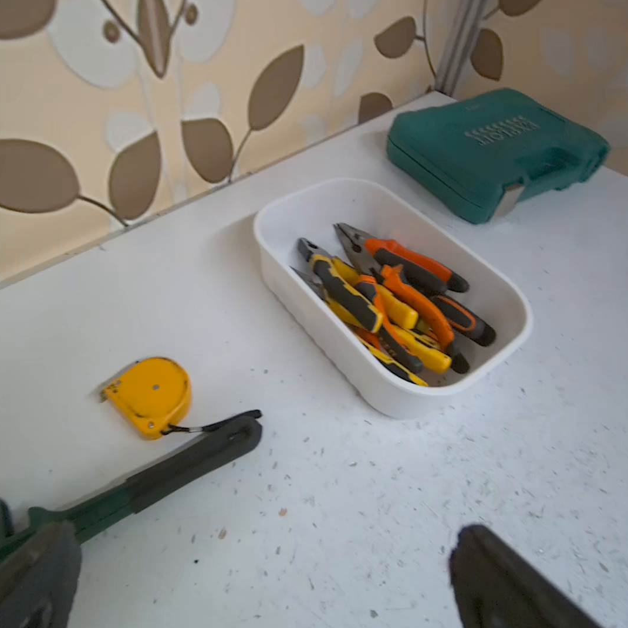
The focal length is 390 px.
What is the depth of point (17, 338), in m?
0.370
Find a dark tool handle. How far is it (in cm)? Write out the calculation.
Pixel: (423, 280)
Endpoints: (377, 249), (443, 293)
Size in pixels = √((443 - 377)² + (293 - 249)²) = 79 px
True size ≈ 7.6 cm
Depth = focal length · true size / size in pixels = 390 · 7.6 / 79 = 37.5 cm
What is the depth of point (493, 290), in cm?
35.9
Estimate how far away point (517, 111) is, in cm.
57.5
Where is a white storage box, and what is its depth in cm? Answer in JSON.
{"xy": [357, 202], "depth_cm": 44.8}
